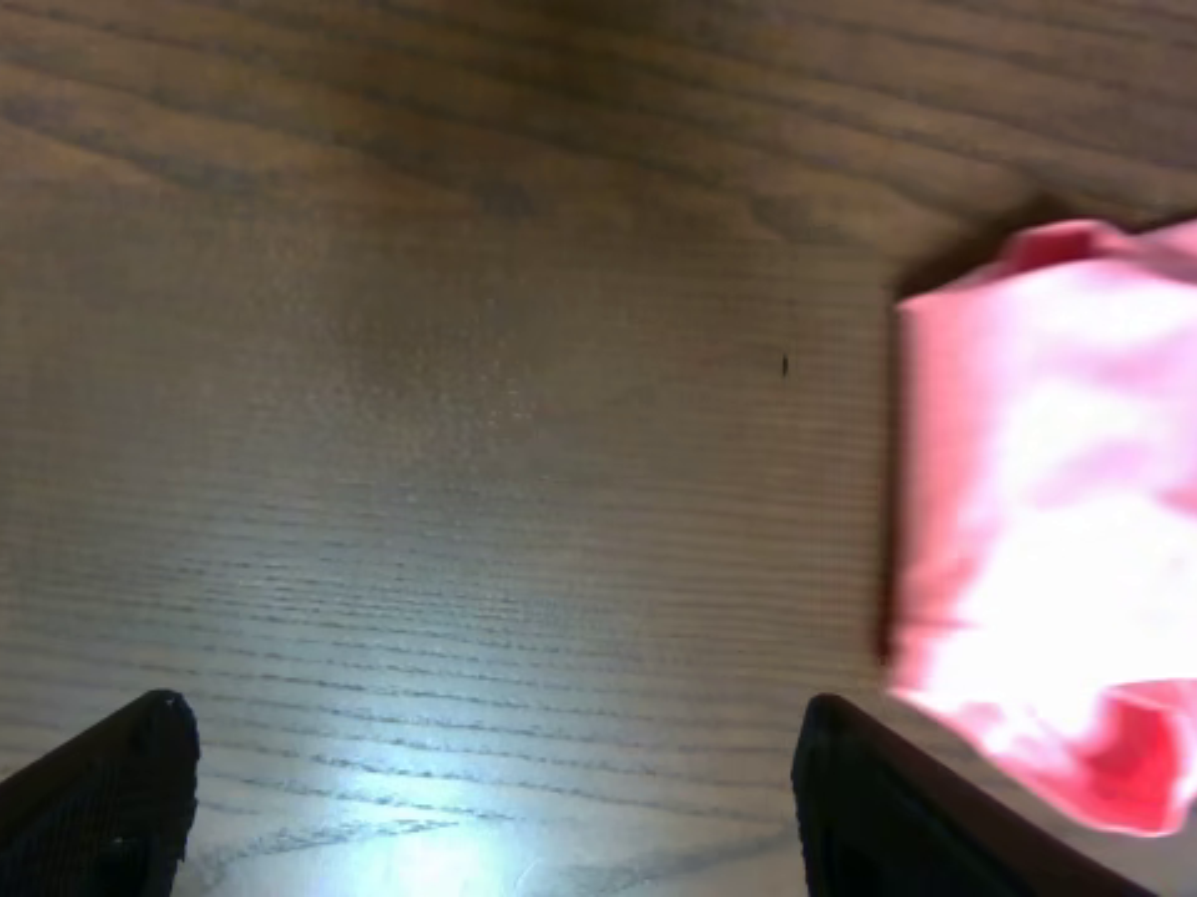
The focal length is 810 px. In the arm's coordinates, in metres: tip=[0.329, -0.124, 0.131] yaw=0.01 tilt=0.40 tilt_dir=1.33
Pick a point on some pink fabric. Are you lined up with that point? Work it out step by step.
Pink fabric: pixel (1086, 634)
Going straight down, the gripper lands at: (430, 534)
Gap right in the image ≈ 0.201 m
Gap up in the image ≈ -0.031 m
Image right, in the arm's axes = (cos(yaw), sin(yaw)) = (cos(0.01), sin(0.01)) = (1.000, 0.010)
Image up, in the arm's axes = (-sin(yaw), cos(yaw)) = (-0.010, 1.000)
Move = gap right × image right + gap up × image up = 0.201 × (1.000, 0.010) + (-0.031) × (-0.010, 1.000) = (0.201, -0.029) m
New position = tip + move = (0.329, -0.124) + (0.201, -0.029) = (0.530, -0.153) m
Length of the move = √(0.201² + (-0.029)²) = 0.203 m
Lined up (within 0.02 m)? 0.203 ≥ 0.02, so no
